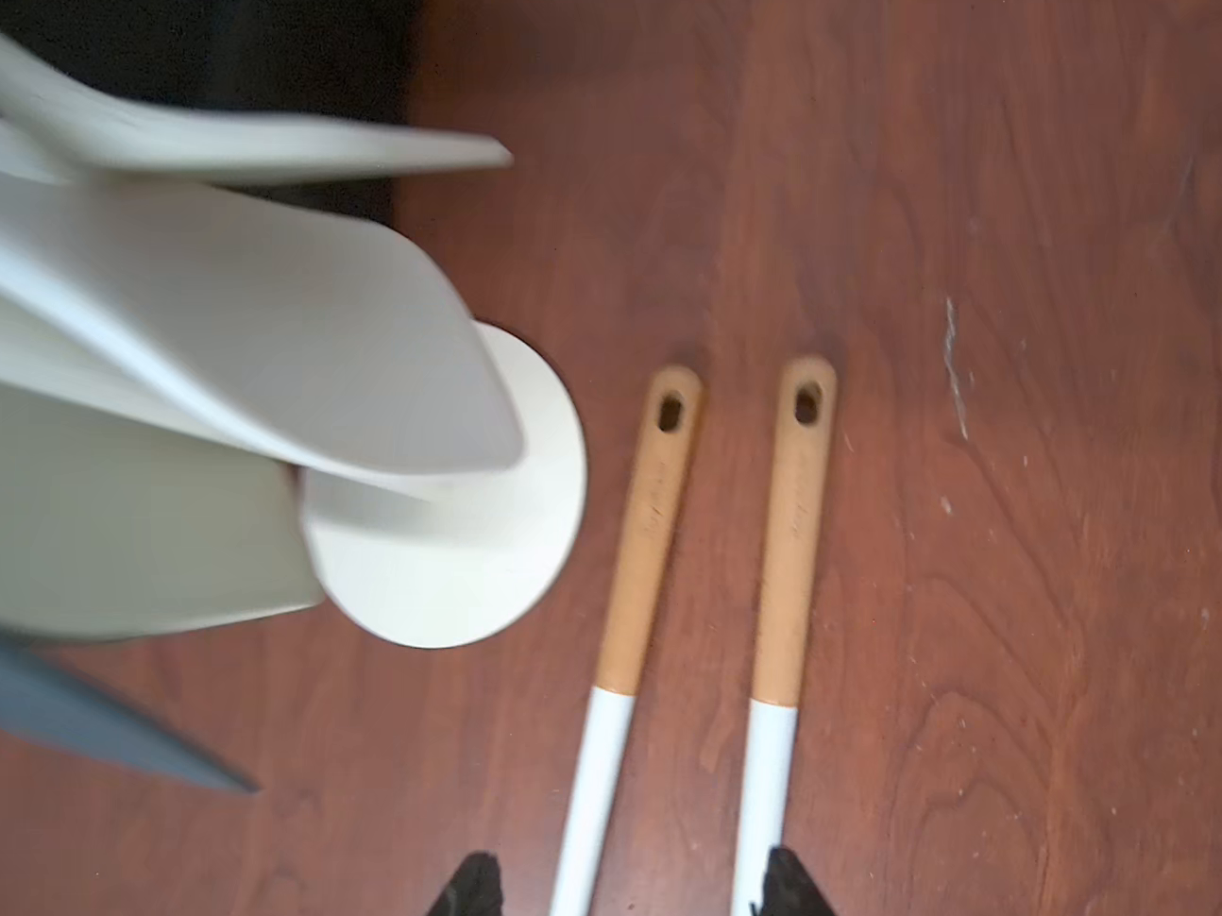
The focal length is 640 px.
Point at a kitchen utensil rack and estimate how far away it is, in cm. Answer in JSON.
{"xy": [483, 561], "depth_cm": 27.9}
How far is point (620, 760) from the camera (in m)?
0.26
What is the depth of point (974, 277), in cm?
25.1
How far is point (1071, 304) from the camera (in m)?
0.24
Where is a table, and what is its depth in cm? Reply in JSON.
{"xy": [1133, 561], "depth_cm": 22.9}
